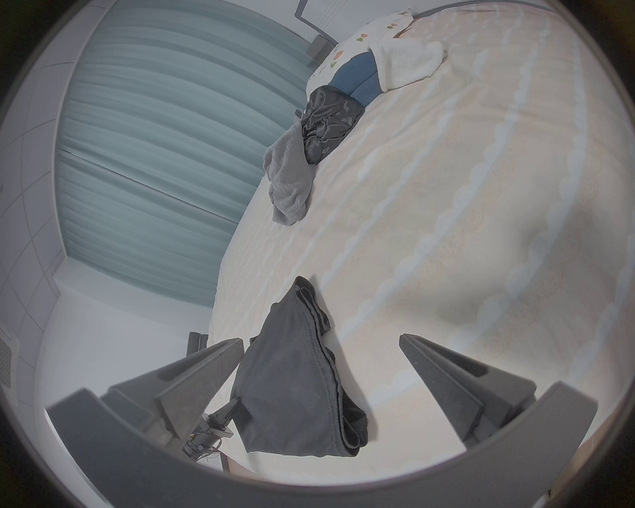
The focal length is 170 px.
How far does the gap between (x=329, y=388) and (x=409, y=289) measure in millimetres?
127

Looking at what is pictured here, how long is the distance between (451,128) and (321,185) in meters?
0.247

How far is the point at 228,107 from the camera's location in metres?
0.971

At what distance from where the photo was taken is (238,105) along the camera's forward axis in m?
0.983

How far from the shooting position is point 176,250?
1618 millimetres

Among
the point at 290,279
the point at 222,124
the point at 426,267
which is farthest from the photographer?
the point at 222,124

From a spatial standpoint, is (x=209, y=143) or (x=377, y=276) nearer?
(x=377, y=276)

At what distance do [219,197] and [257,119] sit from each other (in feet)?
2.496

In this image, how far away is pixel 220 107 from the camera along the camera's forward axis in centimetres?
94.9

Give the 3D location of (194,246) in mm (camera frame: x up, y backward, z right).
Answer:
(83, -1662, -1363)

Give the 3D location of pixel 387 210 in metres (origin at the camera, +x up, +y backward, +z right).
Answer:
(0.049, -0.184, 0.080)

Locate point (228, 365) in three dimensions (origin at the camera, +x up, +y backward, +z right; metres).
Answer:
(-0.058, -0.074, -0.046)

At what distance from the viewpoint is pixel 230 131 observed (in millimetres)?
1096

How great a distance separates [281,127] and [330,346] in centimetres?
154.6

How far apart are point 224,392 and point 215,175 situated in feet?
5.052

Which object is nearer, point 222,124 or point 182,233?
point 222,124

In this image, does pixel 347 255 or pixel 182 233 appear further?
pixel 182 233

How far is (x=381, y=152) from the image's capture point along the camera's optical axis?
0.216 m

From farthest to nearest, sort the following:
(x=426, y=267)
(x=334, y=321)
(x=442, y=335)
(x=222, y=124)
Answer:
1. (x=222, y=124)
2. (x=334, y=321)
3. (x=426, y=267)
4. (x=442, y=335)

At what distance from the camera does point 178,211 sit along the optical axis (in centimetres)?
136.6

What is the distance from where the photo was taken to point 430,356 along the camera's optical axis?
0.060 m

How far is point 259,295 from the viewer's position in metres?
0.421

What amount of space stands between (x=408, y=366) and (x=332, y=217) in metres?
0.219
